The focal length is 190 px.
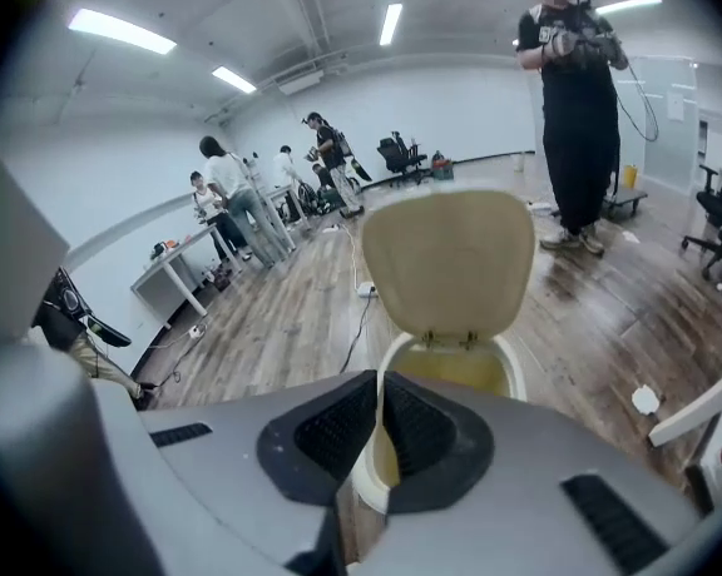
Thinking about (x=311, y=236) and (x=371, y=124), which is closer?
(x=311, y=236)

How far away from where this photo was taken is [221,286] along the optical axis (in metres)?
2.204

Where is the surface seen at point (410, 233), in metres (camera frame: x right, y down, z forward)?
(0.051, -0.056, 0.186)

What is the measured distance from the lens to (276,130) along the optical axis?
141.34 inches

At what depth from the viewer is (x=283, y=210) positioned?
413.7cm

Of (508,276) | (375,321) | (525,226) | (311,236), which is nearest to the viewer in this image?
(525,226)

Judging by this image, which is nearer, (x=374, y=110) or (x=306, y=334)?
(x=306, y=334)

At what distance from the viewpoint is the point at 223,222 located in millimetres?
2657

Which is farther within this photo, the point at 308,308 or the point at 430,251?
the point at 308,308

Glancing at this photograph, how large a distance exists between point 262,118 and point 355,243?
459.8 centimetres

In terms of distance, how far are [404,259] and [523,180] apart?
10.366 ft

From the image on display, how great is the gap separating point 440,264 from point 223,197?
2.230 meters

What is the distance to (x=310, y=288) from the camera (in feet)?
4.740

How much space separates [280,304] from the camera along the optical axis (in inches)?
55.59

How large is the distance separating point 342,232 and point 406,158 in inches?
113.56

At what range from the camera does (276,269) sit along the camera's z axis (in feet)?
6.701

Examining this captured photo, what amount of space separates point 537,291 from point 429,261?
92.2 cm

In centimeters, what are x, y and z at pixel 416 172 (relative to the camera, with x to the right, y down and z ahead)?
(133.6, -285.1, 406.4)

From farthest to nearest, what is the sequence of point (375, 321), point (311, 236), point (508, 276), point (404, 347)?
point (311, 236) > point (375, 321) > point (404, 347) > point (508, 276)

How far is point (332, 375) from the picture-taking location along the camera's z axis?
2.614 ft

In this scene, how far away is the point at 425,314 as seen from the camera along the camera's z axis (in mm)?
265

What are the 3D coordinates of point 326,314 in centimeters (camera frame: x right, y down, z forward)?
(-20.8, 16.2, 113.5)

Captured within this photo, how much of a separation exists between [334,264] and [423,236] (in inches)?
58.11
